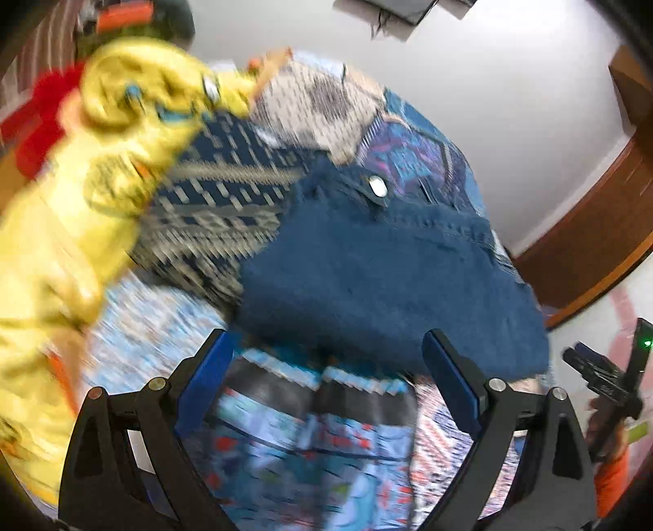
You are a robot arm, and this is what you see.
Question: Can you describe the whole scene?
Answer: A folded denim garment rests on a colourful patchwork bedspread, with a crumpled yellow patterned cloth beside it. The black fingers of a gripper reach in from the bottom of the view. Behind the bed are a pale floor and a piece of brown wooden furniture, and another black device with a small green light is at the right.

Question: In terms of distance to the camera, which is greater: the spot at (433, 70) or the patchwork bedspread at (286, 441)?
Answer: spot at (433, 70)

Question: distance from camera to the folded blue denim garment at (380, 278)? Give it in millimeters. Just the number.
Answer: 216

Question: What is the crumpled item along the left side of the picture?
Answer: A yellow patterned cloth

Question: Under 490 millimeters from the camera, the metal button at (378, 186)?
Answer: Yes.

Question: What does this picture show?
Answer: A gripper with two black, blue-padded fingers is held over a bed where a folded blue denim garment lies on a patchwork cover.

Question: Which of the spot at (451, 377) and the navy patterned cloth at (220, 213) is at the front, depth-wise?
Answer: spot at (451, 377)

